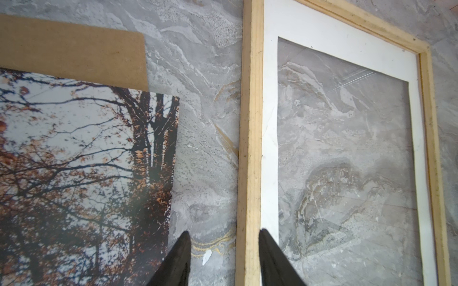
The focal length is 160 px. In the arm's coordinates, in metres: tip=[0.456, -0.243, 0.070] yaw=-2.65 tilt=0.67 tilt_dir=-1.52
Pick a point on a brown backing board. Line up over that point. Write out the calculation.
Brown backing board: pixel (74, 49)
Spot straight below the gripper: (203, 215)
Gap right in the image ≈ -0.103 m
Gap up in the image ≈ 0.124 m
Image right, in the arm's axes = (cos(yaw), sin(yaw)) = (cos(-2.65), sin(-2.65)) = (-0.882, -0.472)
Image up, in the arm's axes = (-sin(yaw), cos(yaw)) = (0.472, -0.882)
Move = gap right × image right + gap up × image up = -0.103 × (-0.882, -0.472) + 0.124 × (0.472, -0.882) = (0.149, -0.061) m
Target = tip + move = (0.456, -0.243) + (0.149, -0.061) = (0.605, -0.304) m
Distance to move = √(0.149² + (-0.061)²) = 0.161 m
Lined up before moving (within 0.02 m)? 0.161 ≥ 0.02, so no
